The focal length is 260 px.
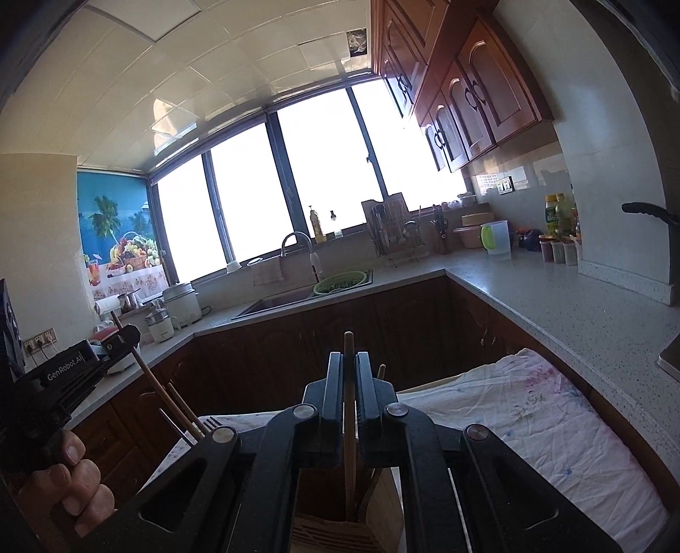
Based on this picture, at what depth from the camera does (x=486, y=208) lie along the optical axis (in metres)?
1.540

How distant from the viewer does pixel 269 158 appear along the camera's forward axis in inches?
71.39

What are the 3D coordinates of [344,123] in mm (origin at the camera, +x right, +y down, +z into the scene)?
(-7, -1278, 1696)

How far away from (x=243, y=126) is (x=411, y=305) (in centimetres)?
189.4

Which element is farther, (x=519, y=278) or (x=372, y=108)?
(x=372, y=108)

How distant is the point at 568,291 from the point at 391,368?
0.945m

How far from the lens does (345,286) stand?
4.499ft

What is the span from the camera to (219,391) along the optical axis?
1.430 metres

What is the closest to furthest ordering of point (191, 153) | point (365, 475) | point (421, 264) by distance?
point (365, 475), point (421, 264), point (191, 153)

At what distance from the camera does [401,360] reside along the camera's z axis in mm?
1265

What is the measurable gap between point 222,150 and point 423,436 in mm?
2415

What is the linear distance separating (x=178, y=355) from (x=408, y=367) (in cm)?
123.2

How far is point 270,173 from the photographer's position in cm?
184.2

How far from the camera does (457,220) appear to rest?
1.545m

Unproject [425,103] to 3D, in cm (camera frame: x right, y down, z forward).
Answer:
(45.1, -105.8, 114.2)

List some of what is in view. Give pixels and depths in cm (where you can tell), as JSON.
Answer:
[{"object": "darker chopstick", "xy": [349, 345]}, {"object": "wall cabinets", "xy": [463, 106], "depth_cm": 84.6}, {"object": "patterned cloth", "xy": [531, 409], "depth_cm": 29.3}, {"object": "holder", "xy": [336, 536]}]

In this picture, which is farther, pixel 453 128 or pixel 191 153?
pixel 191 153

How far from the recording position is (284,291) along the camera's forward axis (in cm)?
179.5
